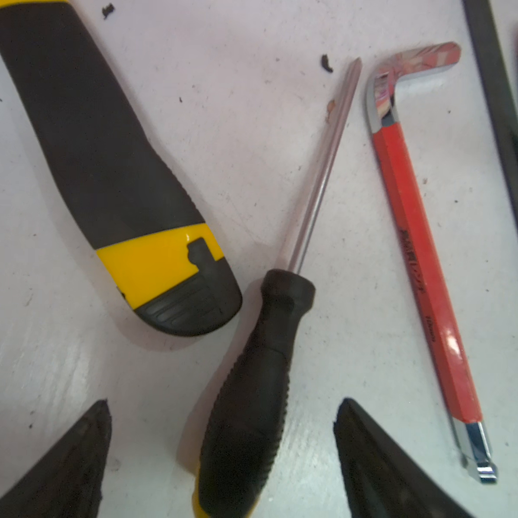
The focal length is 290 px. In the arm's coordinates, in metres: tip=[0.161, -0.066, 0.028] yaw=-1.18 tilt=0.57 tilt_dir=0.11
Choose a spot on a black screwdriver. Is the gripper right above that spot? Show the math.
Black screwdriver: pixel (279, 314)
Spot straight below the gripper: (215, 414)
Offset right in the picture ≈ 0.024 m
Offset up in the picture ≈ 0.031 m
Picture right, in the arm's axes = (cos(yaw), sin(yaw)) = (cos(-1.18), sin(-1.18)) = (0.381, -0.925)
Picture up, in the arm's axes = (-sin(yaw), cos(yaw)) = (0.925, 0.381)
Move = offset right × picture right + offset up × picture up = 0.024 × (0.381, -0.925) + 0.031 × (0.925, 0.381) = (0.038, -0.010) m
New position = tip + move = (0.161, -0.066) + (0.038, -0.010) = (0.199, -0.076) m
Distance to move = √(0.038² + (-0.010)²) = 0.039 m
Lined up (within 0.02 m)? 0.039 ≥ 0.02, so no
